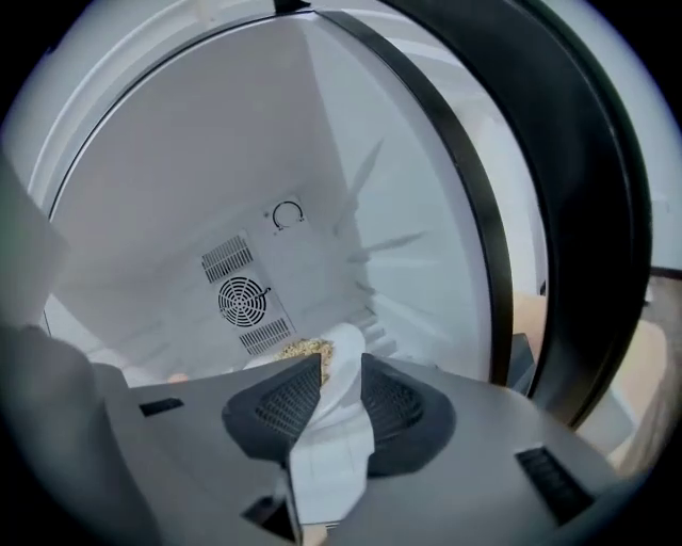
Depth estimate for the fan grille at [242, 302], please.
Looks like 227 mm.
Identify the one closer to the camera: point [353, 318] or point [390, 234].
Point [390, 234] is nearer.
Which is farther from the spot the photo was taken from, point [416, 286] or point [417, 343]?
Point [417, 343], I'd say.
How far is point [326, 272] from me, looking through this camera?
Its depth is about 246 mm.
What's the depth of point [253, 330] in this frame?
I'd estimate 237 mm.
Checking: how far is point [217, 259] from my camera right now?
Looks like 220 mm.
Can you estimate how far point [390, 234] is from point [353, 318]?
About 172 mm.
